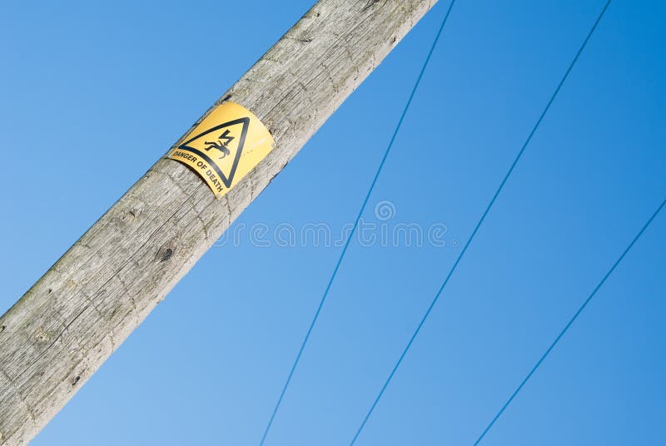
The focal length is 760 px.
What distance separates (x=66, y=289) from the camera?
1556mm

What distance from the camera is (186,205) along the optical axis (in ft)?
5.63

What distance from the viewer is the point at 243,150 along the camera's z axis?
1861 mm

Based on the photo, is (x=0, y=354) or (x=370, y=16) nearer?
(x=0, y=354)

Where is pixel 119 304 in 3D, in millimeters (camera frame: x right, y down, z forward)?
(-445, 171, 1577)

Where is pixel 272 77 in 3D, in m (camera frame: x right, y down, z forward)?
(-0.15, -0.37, 1.91)

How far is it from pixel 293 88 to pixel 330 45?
7.4 inches

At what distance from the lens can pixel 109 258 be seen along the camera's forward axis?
1.61 metres

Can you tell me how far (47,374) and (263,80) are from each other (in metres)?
0.87

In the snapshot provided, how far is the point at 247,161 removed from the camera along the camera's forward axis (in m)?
1.88

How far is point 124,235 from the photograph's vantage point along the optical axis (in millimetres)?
1633

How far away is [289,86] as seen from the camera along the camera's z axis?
1.90m

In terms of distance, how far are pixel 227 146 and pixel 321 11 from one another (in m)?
0.49

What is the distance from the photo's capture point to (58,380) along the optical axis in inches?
59.1

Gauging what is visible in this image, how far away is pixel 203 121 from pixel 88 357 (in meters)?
0.69

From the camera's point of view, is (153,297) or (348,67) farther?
(348,67)

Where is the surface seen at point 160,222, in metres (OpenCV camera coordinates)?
(-0.38, 0.00, 1.67)

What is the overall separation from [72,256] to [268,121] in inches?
22.8

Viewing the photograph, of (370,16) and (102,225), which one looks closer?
(102,225)

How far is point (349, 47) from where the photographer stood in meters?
2.04

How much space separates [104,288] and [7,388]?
0.87 feet
